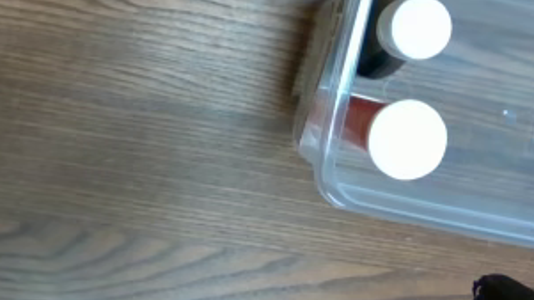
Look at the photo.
Let me know the depth of the white cap located at 408,126.
A: 0.246 metres
B: 0.469 metres
C: 0.894 metres
D: 1.703 metres
Answer: A
Tell me the width of the white cap located at 408,126 in the real world.
A: 0.034 metres
B: 0.022 metres
Answer: A
